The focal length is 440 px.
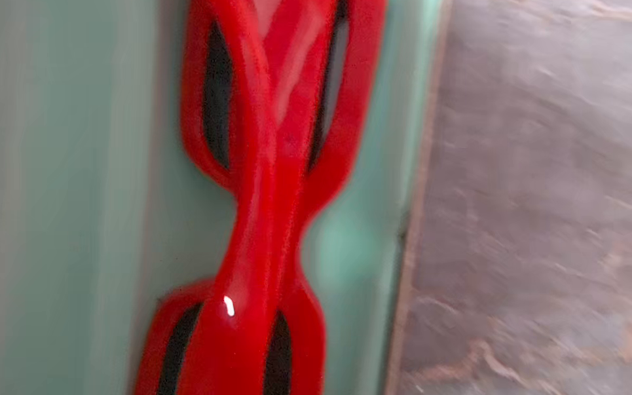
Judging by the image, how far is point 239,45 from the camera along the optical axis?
8.4cm

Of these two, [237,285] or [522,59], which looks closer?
[237,285]

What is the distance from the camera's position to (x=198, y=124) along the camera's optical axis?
107 millimetres

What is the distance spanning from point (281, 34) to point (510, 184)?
0.07 metres

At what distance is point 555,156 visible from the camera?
0.373 feet

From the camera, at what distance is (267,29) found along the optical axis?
87mm

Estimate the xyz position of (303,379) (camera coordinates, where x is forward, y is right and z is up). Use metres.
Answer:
(0.108, -0.003, -0.042)

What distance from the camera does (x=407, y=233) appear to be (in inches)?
4.47

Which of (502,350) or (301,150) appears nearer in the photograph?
(301,150)

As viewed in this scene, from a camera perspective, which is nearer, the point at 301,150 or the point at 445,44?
the point at 301,150

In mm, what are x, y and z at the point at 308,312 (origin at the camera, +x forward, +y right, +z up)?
(108, -2, -27)

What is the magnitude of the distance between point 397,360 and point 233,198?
0.06 m

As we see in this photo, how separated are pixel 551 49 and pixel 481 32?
19 millimetres

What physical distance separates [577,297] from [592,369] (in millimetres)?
19

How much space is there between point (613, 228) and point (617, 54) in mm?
43

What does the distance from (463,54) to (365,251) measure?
54 mm

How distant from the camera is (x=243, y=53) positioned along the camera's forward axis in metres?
0.08

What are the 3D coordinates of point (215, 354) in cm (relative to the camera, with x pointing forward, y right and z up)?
(8.5, -1.9, -2.8)

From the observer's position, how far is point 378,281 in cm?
11.3

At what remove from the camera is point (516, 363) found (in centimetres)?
11.6

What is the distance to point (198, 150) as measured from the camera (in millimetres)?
107
